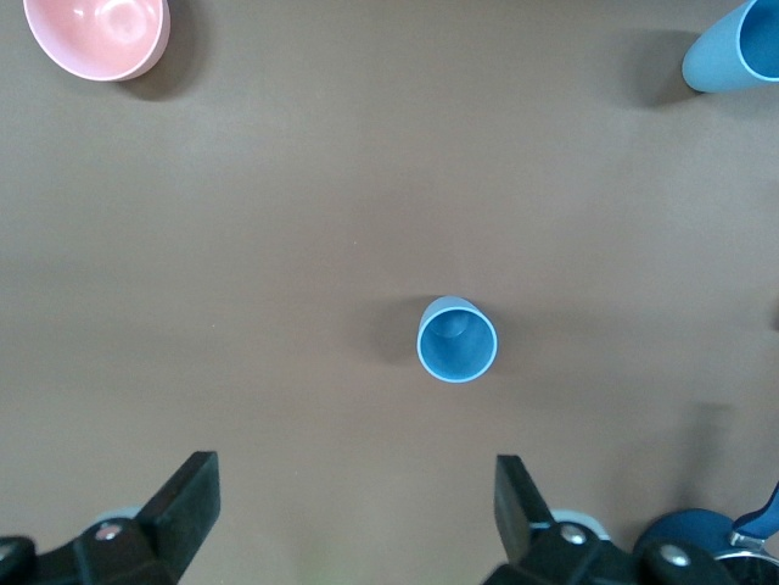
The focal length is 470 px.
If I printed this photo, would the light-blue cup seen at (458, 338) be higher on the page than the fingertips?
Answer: Yep
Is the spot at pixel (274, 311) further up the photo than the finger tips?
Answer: Yep
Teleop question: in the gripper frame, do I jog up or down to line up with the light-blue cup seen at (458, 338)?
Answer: Down
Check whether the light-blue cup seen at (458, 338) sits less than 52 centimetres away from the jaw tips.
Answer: Yep
